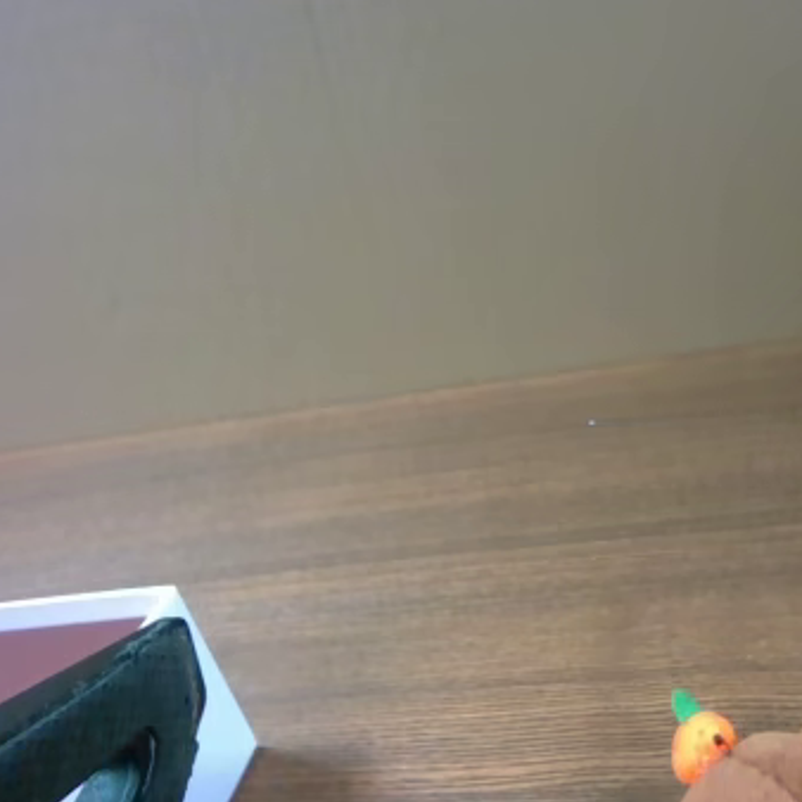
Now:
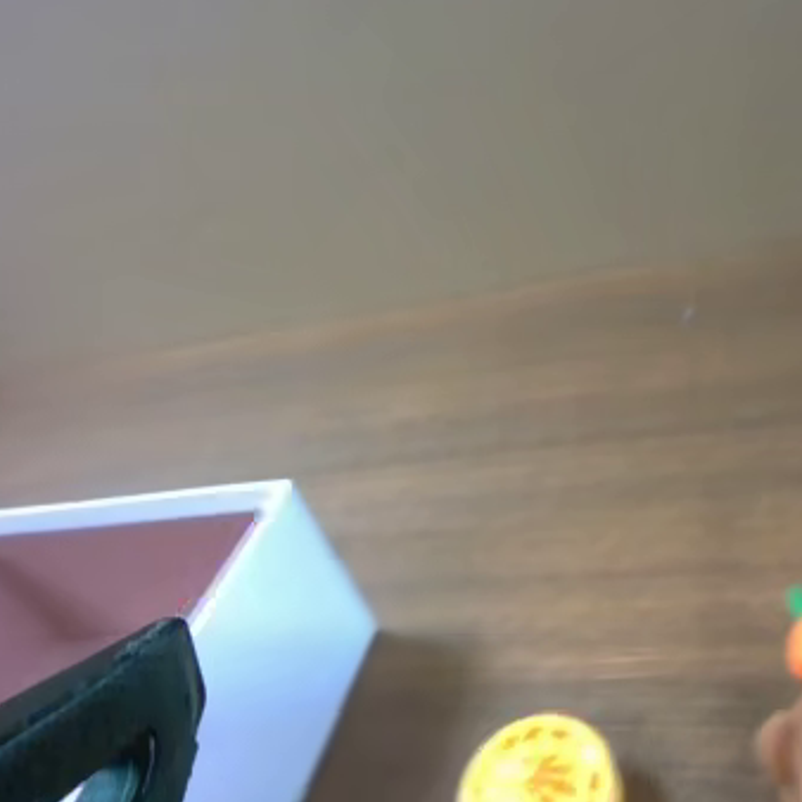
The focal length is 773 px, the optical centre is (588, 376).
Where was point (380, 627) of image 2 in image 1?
[262, 743]
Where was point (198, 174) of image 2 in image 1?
[102, 269]
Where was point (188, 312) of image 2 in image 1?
[78, 407]
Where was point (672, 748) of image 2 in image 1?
out of view
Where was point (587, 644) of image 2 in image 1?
[477, 755]
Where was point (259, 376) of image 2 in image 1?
[150, 475]
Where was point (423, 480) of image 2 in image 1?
[317, 586]
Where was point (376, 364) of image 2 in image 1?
[276, 465]
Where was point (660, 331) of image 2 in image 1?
[563, 438]
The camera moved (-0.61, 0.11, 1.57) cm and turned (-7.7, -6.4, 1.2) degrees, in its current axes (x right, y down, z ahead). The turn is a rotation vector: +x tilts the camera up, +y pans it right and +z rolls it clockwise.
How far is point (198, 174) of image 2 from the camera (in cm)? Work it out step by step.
Same point in image 1: (102, 269)
Lens distortion: small
Corrected for the turn = (102, 269) rotated by (7.7, 6.4, -1.2) degrees = (201, 180)
Parallax in y = 180 - 174 = 6 px, too small to triangulate
Depth by eye ≈ 62.5 cm
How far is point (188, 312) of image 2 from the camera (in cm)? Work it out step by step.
Same point in image 1: (78, 407)
Lens distortion: small
Corrected for the turn = (78, 407) rotated by (7.7, 6.4, -1.2) degrees = (192, 313)
Parallax in x = 192 - 188 = 4 px, too small to triangulate
Depth by eye ≈ 70.8 cm
